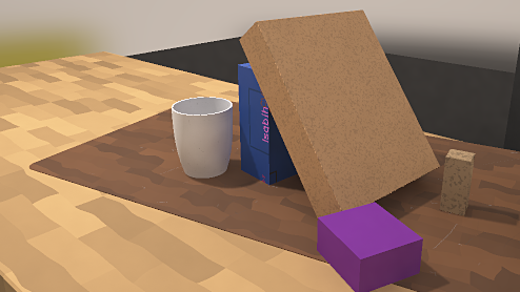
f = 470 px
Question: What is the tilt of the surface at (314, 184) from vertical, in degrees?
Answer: 0

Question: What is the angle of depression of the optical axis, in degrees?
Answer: 23

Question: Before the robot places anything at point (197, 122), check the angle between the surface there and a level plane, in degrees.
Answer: 90

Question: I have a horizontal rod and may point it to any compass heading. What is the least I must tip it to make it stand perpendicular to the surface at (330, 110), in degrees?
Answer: 37

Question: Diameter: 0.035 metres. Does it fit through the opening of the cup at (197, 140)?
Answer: yes

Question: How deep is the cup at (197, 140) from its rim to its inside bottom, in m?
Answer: 0.078

